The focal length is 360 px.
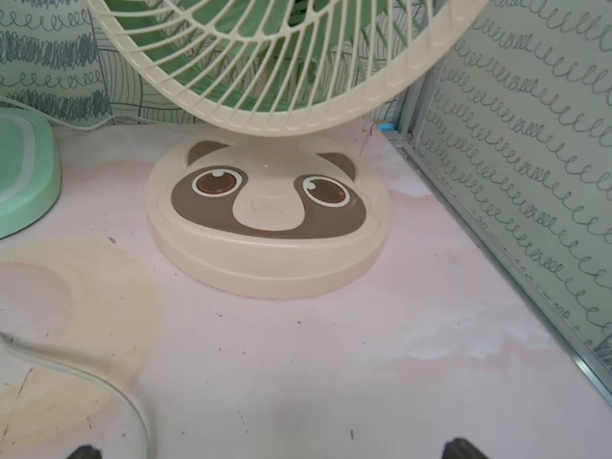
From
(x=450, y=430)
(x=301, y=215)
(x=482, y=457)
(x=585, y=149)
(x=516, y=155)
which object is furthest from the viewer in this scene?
(x=516, y=155)

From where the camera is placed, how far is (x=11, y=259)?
247 mm

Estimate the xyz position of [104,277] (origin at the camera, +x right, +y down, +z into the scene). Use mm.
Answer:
(-147, 33, 248)

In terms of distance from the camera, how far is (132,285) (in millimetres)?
247

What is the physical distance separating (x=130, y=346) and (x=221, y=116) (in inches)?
5.64

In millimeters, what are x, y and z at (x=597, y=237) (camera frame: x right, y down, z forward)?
(230, 8, 317)

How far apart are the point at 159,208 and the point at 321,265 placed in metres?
0.136

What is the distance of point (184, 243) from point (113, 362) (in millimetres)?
88

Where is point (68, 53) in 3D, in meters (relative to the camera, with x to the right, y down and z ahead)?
(-0.256, -0.175, 0.376)

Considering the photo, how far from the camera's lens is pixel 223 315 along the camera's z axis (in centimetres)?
24.2

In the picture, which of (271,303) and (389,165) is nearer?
(271,303)

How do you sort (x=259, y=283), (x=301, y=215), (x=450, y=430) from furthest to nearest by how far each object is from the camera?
(x=301, y=215)
(x=259, y=283)
(x=450, y=430)

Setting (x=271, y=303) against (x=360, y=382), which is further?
(x=271, y=303)

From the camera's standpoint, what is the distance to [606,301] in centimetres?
31.2

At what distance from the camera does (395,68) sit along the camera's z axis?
0.179 metres

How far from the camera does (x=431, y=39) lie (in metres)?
0.168

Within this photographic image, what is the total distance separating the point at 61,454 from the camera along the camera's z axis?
164mm

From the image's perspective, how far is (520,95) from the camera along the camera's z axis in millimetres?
377

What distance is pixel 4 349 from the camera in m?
0.198

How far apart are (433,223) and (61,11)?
16.35 inches

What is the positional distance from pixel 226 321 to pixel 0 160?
0.248 m

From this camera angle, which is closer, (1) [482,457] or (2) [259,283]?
(1) [482,457]

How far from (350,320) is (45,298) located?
211 mm
